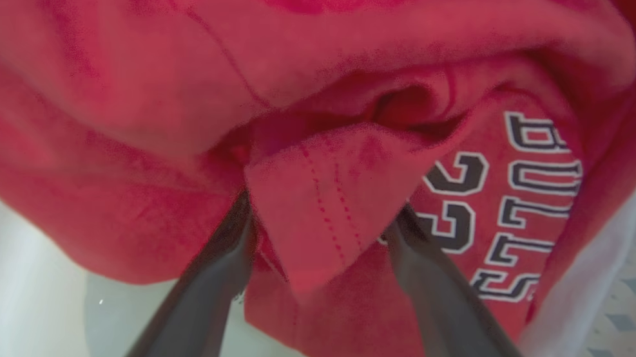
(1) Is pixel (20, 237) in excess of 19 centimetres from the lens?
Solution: No.
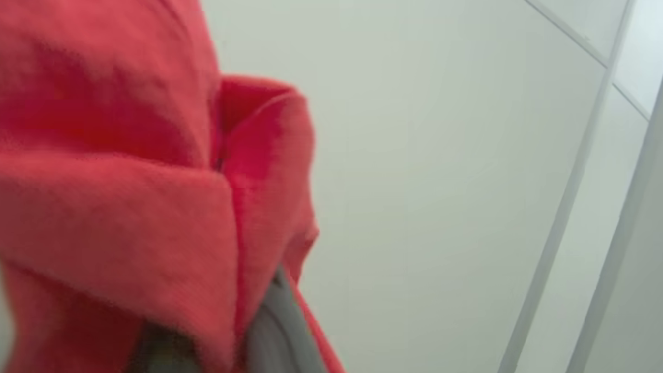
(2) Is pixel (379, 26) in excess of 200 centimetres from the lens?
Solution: No.
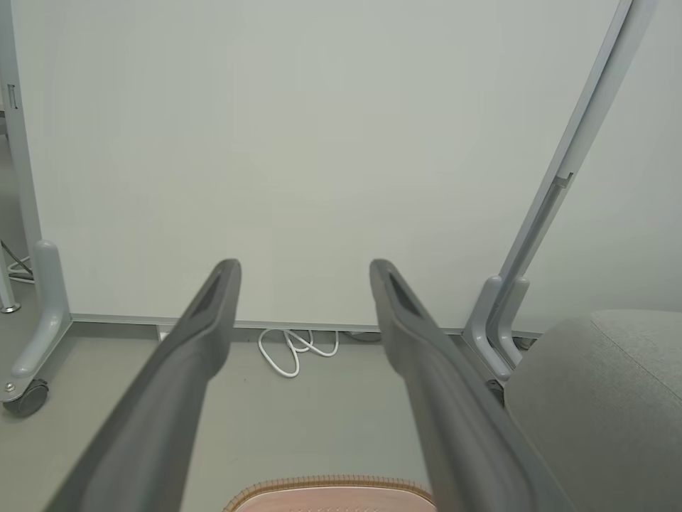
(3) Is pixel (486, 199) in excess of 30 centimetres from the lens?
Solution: Yes.
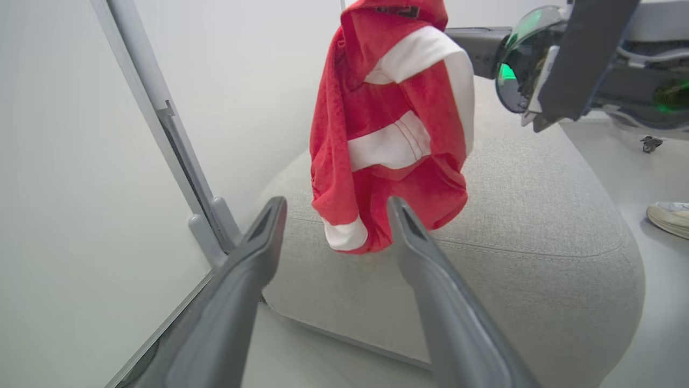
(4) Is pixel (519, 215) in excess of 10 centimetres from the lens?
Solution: Yes.
